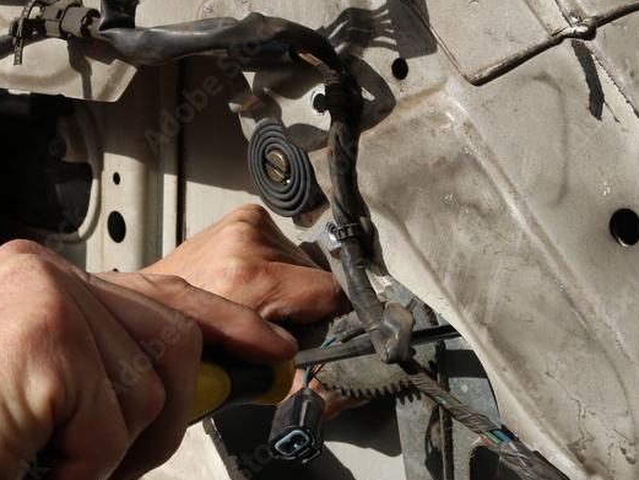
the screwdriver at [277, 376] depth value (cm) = 78
